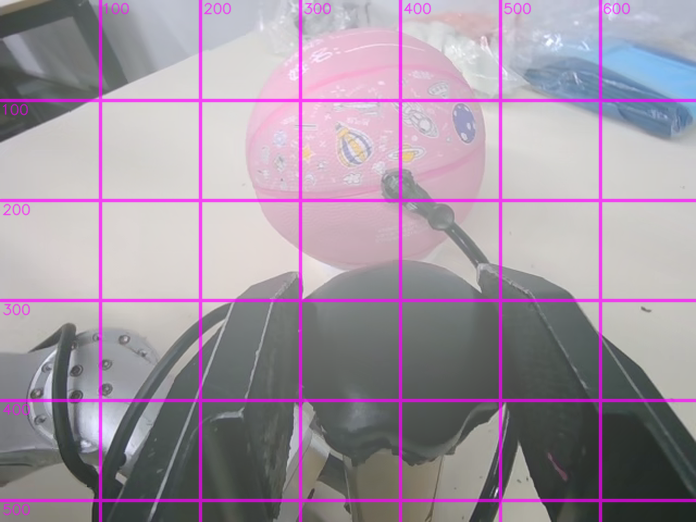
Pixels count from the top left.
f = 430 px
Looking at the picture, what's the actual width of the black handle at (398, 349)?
0.04 m.
